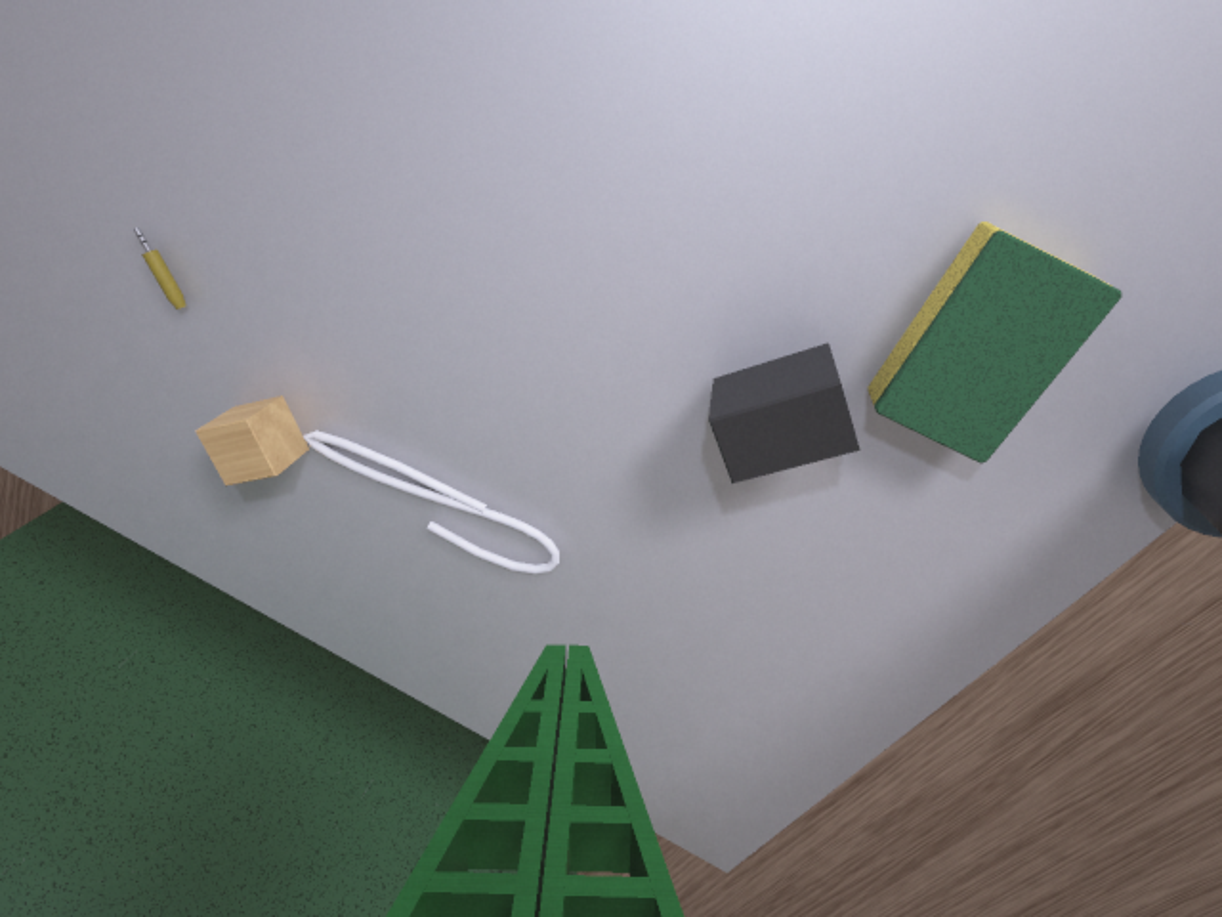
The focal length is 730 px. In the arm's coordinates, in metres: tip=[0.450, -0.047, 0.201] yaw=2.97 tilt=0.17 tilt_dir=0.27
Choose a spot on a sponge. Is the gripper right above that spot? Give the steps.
Sponge: pixel (990, 342)
Where the gripper would land: (669, 338)
Gap right in the picture ≈ 0.152 m
Gap up in the picture ≈ 0.018 m
Picture right, in the arm's axes = (cos(yaw), sin(yaw)) = (cos(2.97), sin(2.97)) = (-0.985, 0.171)
Picture up, in the arm's axes = (-sin(yaw), cos(yaw)) = (-0.171, -0.985)
Move = gap right · picture right + gap up · picture up = 0.152 · (-0.985, 0.171) + 0.018 · (-0.171, -0.985) = (-0.153, 0.008) m
Goal = tip + move = (0.450, -0.047) + (-0.153, 0.008) = (0.297, -0.039) m
Length of the move = √((-0.153)² + 0.008²) = 0.153 m
Lined up (within 0.02 m)? 0.153 ≥ 0.02, so no
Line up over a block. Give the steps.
Block: pixel (781, 415)
Where the gripper would land: (669, 338)
Gap right in the picture ≈ 0.060 m
Gap up in the picture ≈ -0.015 m
Picture right, in the arm's axes = (cos(yaw), sin(yaw)) = (cos(2.97), sin(2.97)) = (-0.985, 0.171)
Picture up, in the arm's axes = (-sin(yaw), cos(yaw)) = (-0.171, -0.985)
Move = gap right · picture right + gap up · picture up = 0.060 · (-0.985, 0.171) + (-0.015) · (-0.171, -0.985) = (-0.057, 0.025) m
Goal = tip + move = (0.450, -0.047) + (-0.057, 0.025) = (0.393, -0.022) m
Length of the move = √((-0.057)² + 0.025²) = 0.062 m
Lined up before moving (within 0.02 m)? 0.062 ≥ 0.02, so no
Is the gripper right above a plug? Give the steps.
Plug: pixel (161, 272)
Where the gripper would land: (669, 338)
Gap right in the picture ≈ -0.294 m
Gap up in the picture ≈ 0.020 m
Picture right, in the arm's axes = (cos(yaw), sin(yaw)) = (cos(2.97), sin(2.97)) = (-0.985, 0.171)
Picture up, in the arm's axes = (-sin(yaw), cos(yaw)) = (-0.171, -0.985)
Move = gap right · picture right + gap up · picture up = -0.294 · (-0.985, 0.171) + 0.020 · (-0.171, -0.985) = (0.286, -0.070) m
Goal = tip + move = (0.450, -0.047) + (0.286, -0.070) = (0.736, -0.117) m
Length of the move = √(0.286² + (-0.070)²) = 0.294 m
Lined up (within 0.02 m)? 0.294 ≥ 0.02, so no
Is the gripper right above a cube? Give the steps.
Cube: pixel (252, 440)
Where the gripper would land: (669, 338)
Gap right in the picture ≈ -0.236 m
Gap up in the picture ≈ -0.067 m
Picture right, in the arm's axes = (cos(yaw), sin(yaw)) = (cos(2.97), sin(2.97)) = (-0.985, 0.171)
Picture up, in the arm's axes = (-sin(yaw), cos(yaw)) = (-0.171, -0.985)
Move = gap right · picture right + gap up · picture up = -0.236 · (-0.985, 0.171) + (-0.067) · (-0.171, -0.985) = (0.244, 0.026) m
Goal = tip + move = (0.450, -0.047) + (0.244, 0.026) = (0.694, -0.021) m
Length of the move = √(0.244² + 0.026²) = 0.245 m
Lined up (within 0.02 m)? 0.245 ≥ 0.02, so no
